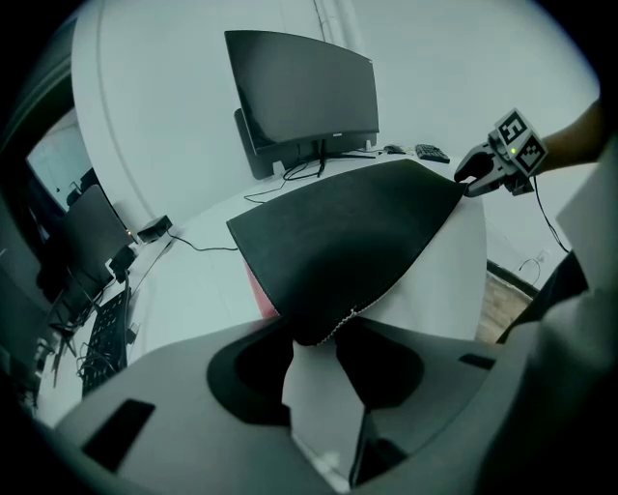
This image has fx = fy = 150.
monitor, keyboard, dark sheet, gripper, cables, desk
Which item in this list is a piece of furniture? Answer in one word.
Desk
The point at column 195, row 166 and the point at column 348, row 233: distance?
493 mm
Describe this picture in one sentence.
A gripper holds up a dark, flexible sheet over a white desk, with a curved monitor standing behind it and another gripper with square black-and-white markers at the sheet's right corner.
